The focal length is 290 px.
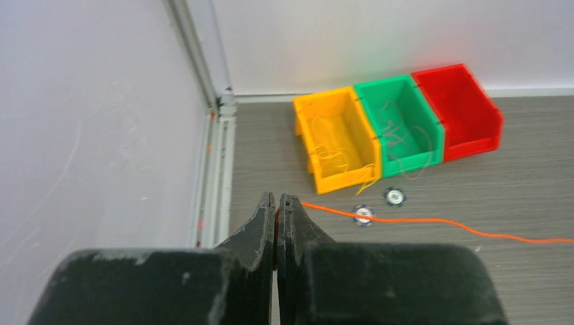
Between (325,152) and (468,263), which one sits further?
(325,152)

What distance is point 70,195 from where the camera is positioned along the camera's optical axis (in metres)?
0.242

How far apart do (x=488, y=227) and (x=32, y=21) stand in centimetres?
65.8

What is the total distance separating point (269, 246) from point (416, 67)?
640 millimetres

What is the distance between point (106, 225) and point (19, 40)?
6.81 inches

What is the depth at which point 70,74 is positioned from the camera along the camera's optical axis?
24.3 centimetres

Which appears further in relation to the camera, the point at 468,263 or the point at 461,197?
the point at 461,197

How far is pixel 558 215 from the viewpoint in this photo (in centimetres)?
52.3

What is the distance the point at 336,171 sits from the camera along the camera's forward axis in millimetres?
555

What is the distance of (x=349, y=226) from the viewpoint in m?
0.518

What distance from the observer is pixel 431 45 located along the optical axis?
56.4cm

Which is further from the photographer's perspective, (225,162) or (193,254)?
(225,162)

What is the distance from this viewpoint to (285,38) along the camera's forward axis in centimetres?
53.9

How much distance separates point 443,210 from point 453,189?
0.049 meters

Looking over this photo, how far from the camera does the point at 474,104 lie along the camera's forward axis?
1.890ft

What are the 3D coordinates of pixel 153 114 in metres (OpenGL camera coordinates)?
(-0.180, 0.066, -0.395)

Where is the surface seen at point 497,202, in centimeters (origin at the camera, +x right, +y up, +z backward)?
(38.9, -7.3, -53.6)

